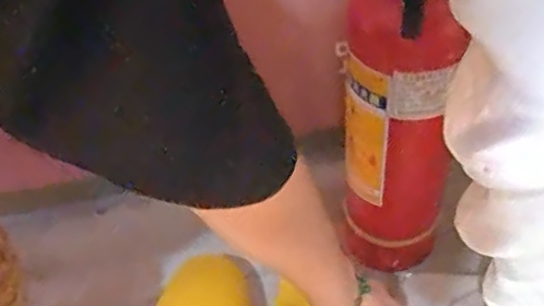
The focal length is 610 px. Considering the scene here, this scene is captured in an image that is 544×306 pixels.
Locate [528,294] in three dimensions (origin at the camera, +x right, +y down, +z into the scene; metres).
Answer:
(0.235, 0.129, 0.538)

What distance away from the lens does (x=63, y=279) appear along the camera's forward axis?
881 mm

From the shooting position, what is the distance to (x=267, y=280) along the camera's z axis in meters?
0.835

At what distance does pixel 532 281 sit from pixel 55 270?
65.3cm

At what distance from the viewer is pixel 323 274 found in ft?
1.468

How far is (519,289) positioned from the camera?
54.4 centimetres

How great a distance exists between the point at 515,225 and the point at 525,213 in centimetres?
2.0

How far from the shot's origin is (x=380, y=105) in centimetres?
61.9

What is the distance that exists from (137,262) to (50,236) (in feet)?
0.422

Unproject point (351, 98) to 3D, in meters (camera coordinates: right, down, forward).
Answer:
(0.086, -0.057, 0.662)

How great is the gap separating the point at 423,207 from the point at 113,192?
0.436 meters

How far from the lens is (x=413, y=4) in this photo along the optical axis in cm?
57.3

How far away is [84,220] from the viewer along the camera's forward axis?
2.911ft

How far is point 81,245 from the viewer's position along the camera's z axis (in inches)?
34.91

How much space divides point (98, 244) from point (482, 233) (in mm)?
582

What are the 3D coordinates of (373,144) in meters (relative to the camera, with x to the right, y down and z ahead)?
(0.111, -0.008, 0.661)

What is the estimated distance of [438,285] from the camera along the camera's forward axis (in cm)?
71.7

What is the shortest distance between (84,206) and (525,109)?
0.692 m
